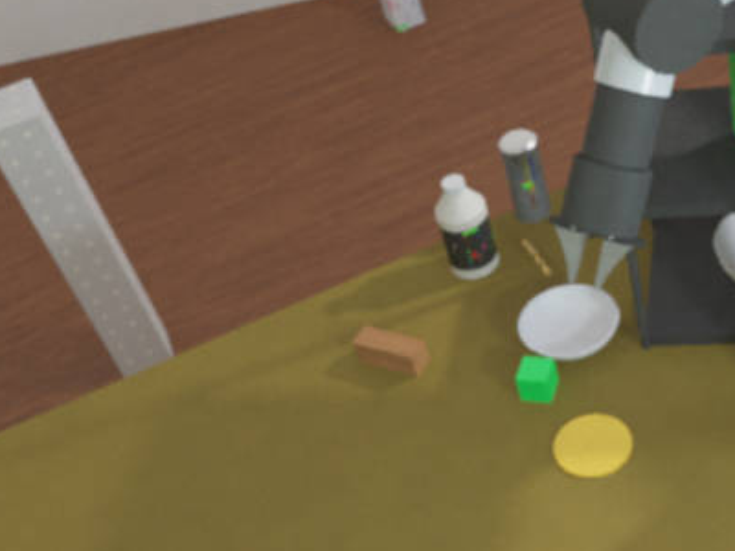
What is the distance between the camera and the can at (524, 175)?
roughly 5.4 feet
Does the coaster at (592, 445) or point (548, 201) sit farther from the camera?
point (548, 201)
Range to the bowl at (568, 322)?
roughly 5.1 feet
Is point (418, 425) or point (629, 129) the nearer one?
point (629, 129)
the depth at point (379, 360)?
roughly 5.2 feet
